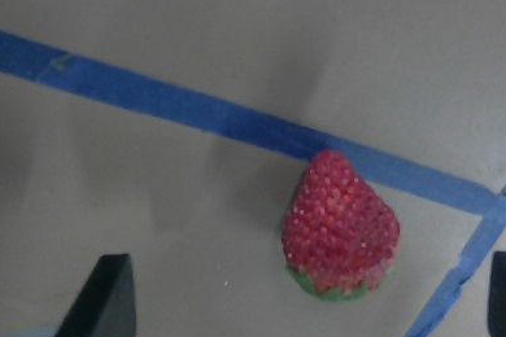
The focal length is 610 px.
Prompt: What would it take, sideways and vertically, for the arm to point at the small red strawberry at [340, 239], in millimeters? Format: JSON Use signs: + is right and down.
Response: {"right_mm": 7, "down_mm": -11}

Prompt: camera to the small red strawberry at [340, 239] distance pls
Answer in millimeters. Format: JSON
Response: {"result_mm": 153}

